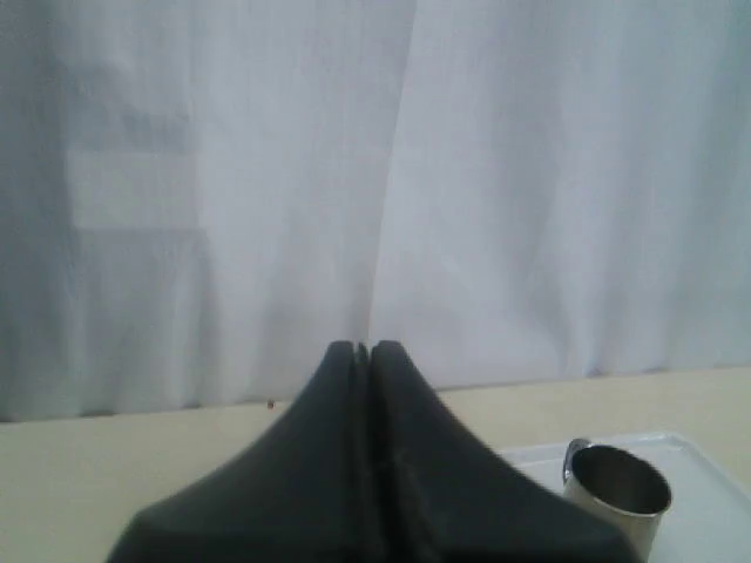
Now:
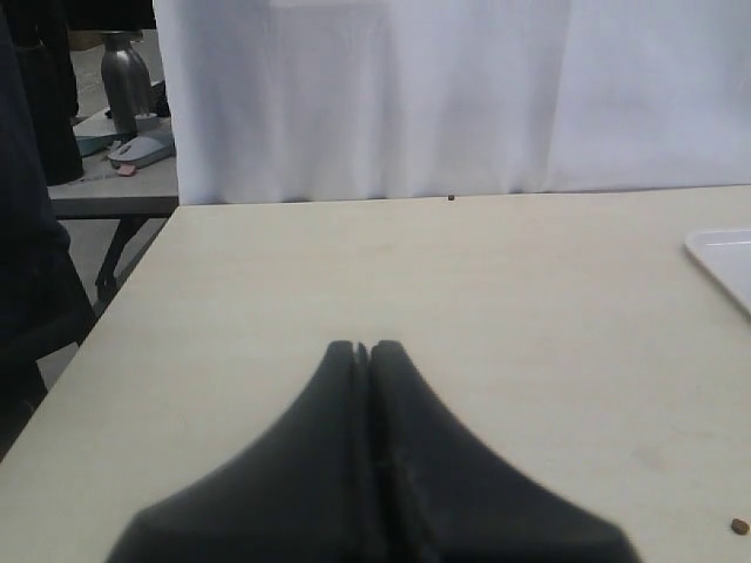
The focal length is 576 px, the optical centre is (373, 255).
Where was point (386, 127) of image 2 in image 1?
[202, 338]
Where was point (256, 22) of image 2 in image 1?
[54, 244]
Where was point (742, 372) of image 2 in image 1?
out of view
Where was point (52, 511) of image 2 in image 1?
out of view
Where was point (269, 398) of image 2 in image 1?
out of view
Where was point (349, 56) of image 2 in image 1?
[160, 275]
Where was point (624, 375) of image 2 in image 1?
out of view
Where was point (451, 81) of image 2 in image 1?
[268, 296]
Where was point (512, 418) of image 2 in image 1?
out of view
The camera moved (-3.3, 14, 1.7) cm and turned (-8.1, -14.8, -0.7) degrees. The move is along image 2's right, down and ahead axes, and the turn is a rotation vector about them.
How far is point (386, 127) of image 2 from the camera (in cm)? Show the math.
Same point in image 1: (202, 338)
Lens distortion: small
With the camera's turn undone = (202, 338) rotated by (8.1, 14.8, 0.7) degrees = (356, 253)
Parallax in y = 253 − 127 = 126 px
Pixels from centre = 253 − 255 = -2 px
Depth = (focal length × move down − pixels from centre × move ahead) ÷ parallax = (576 × 14 − (-2) × 1.7) ÷ 126 = (8064 − (-3.4)) ÷ 126 = 8067.4 ÷ 126 = 64.0 cm
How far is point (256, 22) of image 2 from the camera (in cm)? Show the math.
Same point in image 1: (54, 244)
Lens distortion: small
With the camera's turn undone = (54, 244) rotated by (8.1, 14.8, 0.7) degrees = (226, 164)
Parallax in y = 164 − 22 = 142 px
Pixels from centre = 164 − 255 = -91 px
Depth = (focal length × move down − pixels from centre × move ahead) ÷ parallax = (576 × 14 − (-91) × 1.7) ÷ 142 = (8064 − (-154.7)) ÷ 142 = 8218.7 ÷ 142 = 57.9 cm
